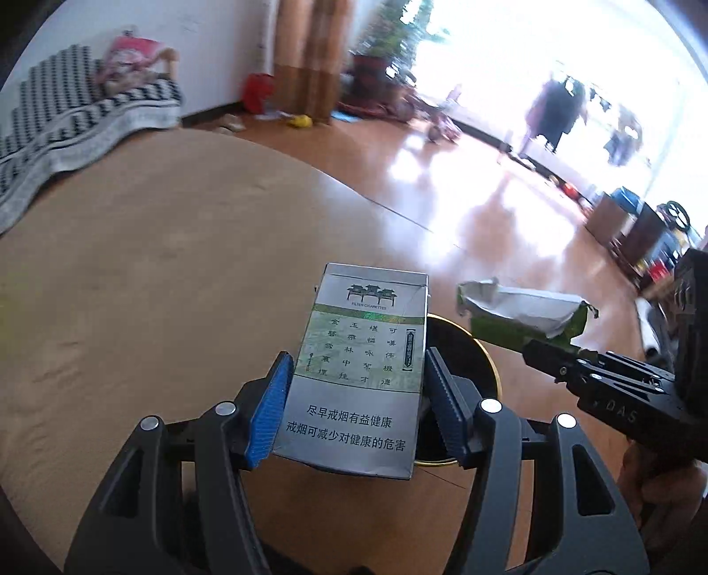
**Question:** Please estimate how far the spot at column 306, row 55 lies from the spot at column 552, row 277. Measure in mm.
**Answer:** 2049 millimeters

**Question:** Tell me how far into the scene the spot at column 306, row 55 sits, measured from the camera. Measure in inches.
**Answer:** 53.6 inches

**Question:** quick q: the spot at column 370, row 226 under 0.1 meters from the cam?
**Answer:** No

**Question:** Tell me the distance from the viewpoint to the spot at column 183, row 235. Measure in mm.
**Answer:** 202 millimeters

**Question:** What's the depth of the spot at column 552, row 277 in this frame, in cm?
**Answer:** 105.6 centimeters

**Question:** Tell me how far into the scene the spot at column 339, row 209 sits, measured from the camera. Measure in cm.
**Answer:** 26.1 centimeters

